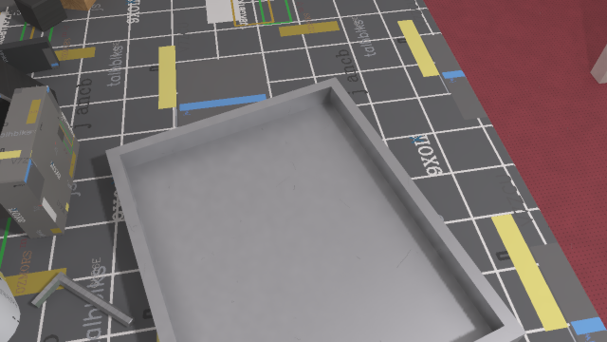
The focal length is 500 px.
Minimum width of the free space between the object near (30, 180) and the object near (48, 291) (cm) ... 2.8 centimetres
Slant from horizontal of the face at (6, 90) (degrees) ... 61°
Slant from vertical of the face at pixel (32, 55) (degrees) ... 0°
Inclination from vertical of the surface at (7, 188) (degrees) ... 0°
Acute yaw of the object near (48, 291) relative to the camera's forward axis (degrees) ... 60°
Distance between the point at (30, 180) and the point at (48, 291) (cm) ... 6.4 centimetres
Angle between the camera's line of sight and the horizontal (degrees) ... 52°
